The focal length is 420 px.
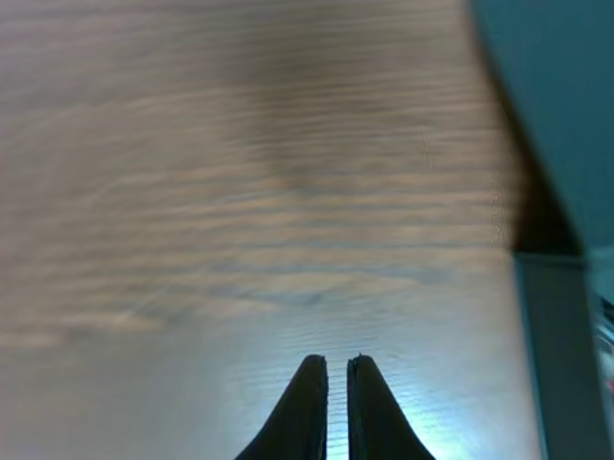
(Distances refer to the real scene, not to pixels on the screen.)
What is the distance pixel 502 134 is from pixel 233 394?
0.237m

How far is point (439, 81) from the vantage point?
259 mm

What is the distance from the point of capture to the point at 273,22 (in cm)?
26.5

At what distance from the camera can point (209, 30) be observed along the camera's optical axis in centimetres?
26.7

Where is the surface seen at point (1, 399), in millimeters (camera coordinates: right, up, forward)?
(-188, -105, 271)

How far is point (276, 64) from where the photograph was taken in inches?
10.42

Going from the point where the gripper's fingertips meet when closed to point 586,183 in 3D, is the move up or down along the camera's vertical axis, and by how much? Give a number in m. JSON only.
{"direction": "up", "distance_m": 0.056}

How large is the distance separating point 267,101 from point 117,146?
98 millimetres

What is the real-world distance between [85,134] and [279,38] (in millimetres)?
136

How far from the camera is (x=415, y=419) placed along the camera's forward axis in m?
0.257

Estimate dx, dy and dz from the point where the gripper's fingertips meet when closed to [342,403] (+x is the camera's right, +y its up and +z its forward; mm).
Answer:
(15, -75, 165)

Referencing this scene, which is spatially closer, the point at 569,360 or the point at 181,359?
the point at 569,360

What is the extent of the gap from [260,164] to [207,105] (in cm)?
5.0

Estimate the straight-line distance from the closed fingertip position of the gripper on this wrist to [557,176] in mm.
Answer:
161

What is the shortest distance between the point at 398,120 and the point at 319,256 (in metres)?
0.099

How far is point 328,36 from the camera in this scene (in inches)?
10.36

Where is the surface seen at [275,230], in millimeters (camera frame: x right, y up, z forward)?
(-19, 0, 263)

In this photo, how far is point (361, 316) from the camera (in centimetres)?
25.9

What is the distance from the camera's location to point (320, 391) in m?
0.075

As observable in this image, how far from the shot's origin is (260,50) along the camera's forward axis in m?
0.265

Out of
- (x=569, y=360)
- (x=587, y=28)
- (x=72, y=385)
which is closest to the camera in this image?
(x=569, y=360)

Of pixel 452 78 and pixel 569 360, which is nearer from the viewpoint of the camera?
pixel 569 360

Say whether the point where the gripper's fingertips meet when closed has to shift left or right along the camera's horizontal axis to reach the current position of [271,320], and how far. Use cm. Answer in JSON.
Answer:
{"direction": "left", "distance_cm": 2.8}

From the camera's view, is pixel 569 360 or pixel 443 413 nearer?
pixel 569 360

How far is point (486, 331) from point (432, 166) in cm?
11.0

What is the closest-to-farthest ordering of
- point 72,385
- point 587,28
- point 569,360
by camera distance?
1. point 569,360
2. point 587,28
3. point 72,385

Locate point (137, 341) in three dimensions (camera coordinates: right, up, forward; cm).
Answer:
(-10.5, -7.0, 26.7)
